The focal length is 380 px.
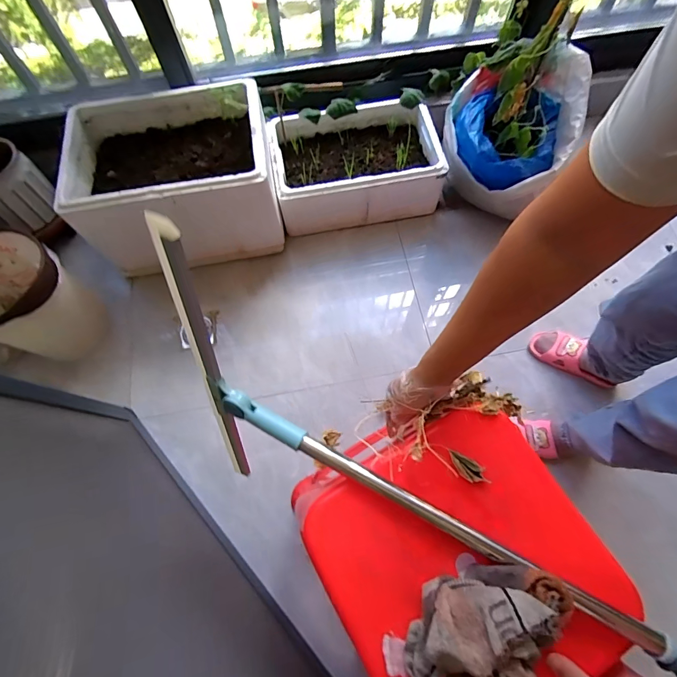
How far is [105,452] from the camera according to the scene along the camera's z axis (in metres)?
0.841

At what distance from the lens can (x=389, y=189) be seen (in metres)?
1.042

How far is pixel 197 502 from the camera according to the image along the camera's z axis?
36.06 inches

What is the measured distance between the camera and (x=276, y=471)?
996 millimetres

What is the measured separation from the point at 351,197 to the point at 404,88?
0.397 meters

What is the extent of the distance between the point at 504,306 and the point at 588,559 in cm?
31.0

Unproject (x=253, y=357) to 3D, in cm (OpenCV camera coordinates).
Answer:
(-24.0, 5.3, 108.7)

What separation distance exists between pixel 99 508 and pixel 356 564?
2.072 ft

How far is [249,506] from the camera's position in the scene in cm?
95.3

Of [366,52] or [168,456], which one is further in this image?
[366,52]

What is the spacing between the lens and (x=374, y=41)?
3.771ft

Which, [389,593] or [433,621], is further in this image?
[389,593]

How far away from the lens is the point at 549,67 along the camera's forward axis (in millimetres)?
1029

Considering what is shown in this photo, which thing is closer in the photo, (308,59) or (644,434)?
(644,434)

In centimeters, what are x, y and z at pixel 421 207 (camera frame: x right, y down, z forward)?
(25.0, -39.3, 115.4)

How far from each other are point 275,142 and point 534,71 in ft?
2.162

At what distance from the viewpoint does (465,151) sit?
38.76 inches

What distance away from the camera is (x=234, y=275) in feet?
3.682

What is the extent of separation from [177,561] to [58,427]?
0.408 m

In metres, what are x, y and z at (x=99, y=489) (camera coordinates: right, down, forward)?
(-0.499, 0.317, 0.805)

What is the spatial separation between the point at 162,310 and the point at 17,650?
0.800m

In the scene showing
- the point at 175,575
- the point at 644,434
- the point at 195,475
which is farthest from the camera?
the point at 195,475

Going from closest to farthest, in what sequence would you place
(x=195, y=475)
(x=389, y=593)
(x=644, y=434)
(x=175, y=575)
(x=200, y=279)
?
1. (x=389, y=593)
2. (x=644, y=434)
3. (x=175, y=575)
4. (x=195, y=475)
5. (x=200, y=279)
